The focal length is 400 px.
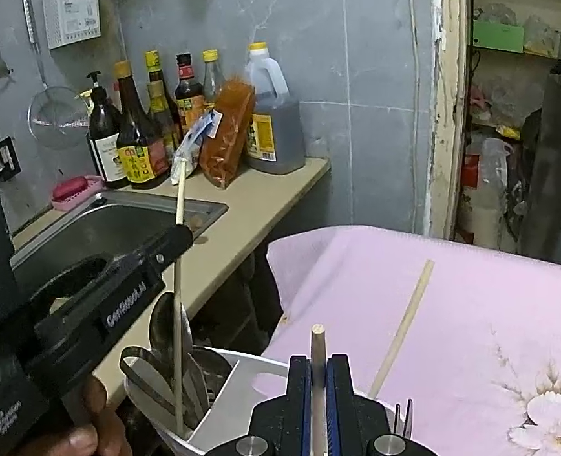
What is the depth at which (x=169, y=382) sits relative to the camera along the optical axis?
0.818 ft

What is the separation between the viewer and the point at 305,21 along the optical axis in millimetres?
682

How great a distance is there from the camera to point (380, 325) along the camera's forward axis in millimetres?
410

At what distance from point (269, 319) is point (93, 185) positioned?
0.570 meters

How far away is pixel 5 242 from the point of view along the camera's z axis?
0.468 ft

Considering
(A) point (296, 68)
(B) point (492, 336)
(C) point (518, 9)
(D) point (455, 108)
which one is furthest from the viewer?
(C) point (518, 9)

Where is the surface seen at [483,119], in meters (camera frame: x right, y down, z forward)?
(0.974, -0.552, 1.709)

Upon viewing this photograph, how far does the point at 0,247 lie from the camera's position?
140mm

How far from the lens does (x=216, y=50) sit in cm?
79.5

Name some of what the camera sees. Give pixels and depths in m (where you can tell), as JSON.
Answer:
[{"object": "fork", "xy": [403, 416]}, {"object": "pink tablecloth", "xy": [502, 322], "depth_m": 0.390}, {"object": "white utensil caddy", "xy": [237, 387], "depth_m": 0.243}]

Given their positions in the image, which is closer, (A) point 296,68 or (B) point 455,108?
(B) point 455,108

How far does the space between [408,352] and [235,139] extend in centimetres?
50.2

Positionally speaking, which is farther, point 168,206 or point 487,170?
point 487,170

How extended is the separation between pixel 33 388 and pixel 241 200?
0.583 m

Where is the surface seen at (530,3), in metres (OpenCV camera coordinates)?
(1.142, -1.109, 1.389)

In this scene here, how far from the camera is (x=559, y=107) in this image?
3.335 feet

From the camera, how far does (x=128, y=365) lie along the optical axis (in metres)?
0.250

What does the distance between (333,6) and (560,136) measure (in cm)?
86.5
